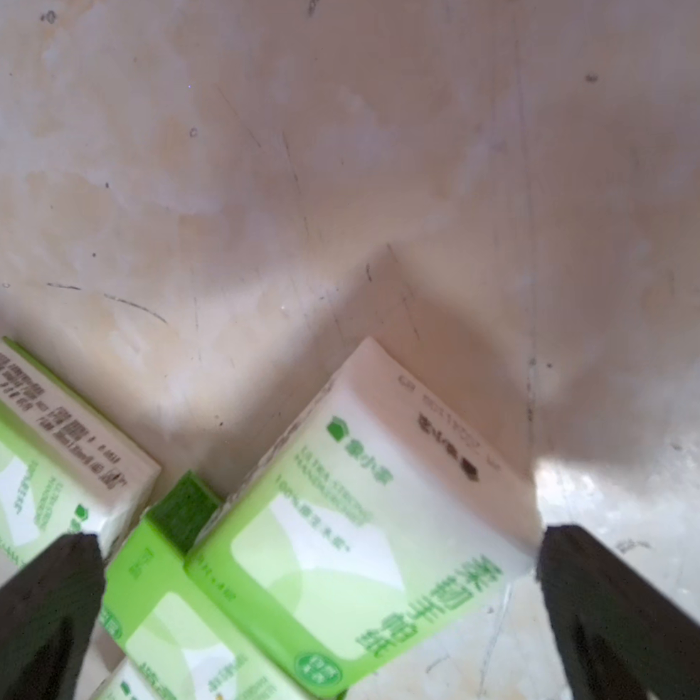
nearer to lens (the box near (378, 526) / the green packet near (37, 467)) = the box
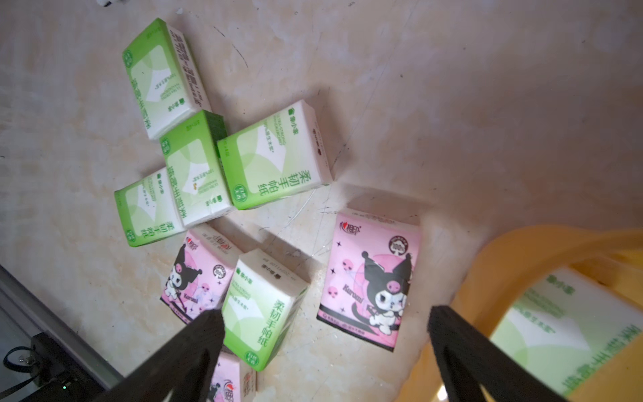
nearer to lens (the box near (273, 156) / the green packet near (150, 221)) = the box
